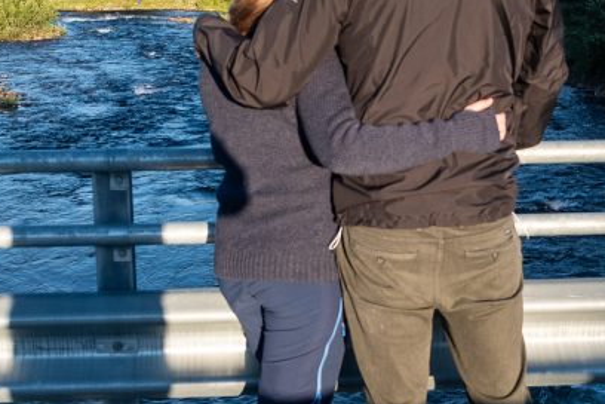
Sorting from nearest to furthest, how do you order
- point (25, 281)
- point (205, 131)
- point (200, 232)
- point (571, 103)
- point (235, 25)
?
point (235, 25) → point (200, 232) → point (25, 281) → point (205, 131) → point (571, 103)

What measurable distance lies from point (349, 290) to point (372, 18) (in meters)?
0.72

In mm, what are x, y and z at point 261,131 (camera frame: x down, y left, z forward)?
(-182, 106, 2694)

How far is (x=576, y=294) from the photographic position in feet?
11.1

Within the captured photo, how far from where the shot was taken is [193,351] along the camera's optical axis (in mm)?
3277

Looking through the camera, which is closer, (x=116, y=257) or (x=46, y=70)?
(x=116, y=257)

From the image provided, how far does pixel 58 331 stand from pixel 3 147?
2551 cm

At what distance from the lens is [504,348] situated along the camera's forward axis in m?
2.79

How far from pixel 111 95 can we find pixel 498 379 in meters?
35.3

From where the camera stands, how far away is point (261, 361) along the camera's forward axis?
287 centimetres

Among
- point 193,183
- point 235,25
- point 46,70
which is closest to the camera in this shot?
point 235,25

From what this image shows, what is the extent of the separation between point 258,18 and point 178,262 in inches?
495

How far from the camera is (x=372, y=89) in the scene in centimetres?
257

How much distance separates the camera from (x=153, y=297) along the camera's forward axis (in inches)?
129

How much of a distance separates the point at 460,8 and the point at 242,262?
2.83 ft

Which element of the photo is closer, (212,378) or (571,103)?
(212,378)

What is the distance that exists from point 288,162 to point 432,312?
55 centimetres

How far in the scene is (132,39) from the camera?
6635cm

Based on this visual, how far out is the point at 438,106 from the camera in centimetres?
255

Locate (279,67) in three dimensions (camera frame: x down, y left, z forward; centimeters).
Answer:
(-32, 6, 249)

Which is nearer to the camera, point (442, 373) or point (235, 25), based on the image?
point (235, 25)

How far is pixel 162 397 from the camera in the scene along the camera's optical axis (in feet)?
10.4

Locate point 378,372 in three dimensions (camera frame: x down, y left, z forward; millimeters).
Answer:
(449, -202, 2748)
